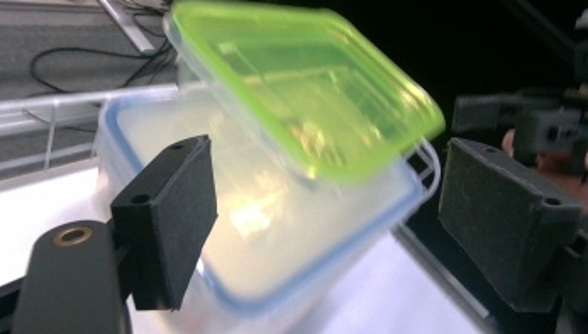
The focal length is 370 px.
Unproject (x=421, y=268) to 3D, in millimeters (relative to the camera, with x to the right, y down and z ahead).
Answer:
(221, 177, 630)

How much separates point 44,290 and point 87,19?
6.578 ft

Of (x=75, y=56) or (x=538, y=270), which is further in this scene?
(x=75, y=56)

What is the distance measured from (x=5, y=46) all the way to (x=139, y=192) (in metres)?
1.738

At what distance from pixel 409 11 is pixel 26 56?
4.536 ft

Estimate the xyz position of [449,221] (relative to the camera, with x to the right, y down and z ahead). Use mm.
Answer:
(44, 15, 103)

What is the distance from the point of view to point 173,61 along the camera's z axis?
180.7 centimetres

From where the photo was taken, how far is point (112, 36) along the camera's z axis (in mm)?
1715

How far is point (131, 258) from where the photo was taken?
7.5 centimetres

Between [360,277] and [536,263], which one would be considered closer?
[536,263]

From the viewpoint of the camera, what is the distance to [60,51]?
59.15 inches

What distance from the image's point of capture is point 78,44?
62.11 inches

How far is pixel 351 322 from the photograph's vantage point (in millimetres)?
489

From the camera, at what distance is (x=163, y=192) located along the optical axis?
78 mm

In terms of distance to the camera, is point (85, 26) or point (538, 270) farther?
point (85, 26)

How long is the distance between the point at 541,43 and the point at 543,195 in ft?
3.147

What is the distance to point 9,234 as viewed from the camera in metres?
0.345

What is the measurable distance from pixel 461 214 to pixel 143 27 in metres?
1.975

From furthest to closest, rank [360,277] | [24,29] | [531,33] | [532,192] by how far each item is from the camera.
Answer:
[24,29] → [531,33] → [360,277] → [532,192]

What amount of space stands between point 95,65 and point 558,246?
1754mm

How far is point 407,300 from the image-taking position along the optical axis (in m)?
0.564

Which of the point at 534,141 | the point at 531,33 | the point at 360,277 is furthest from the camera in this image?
the point at 531,33

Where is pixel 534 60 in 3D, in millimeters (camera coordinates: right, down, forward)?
(562, -249, 839)
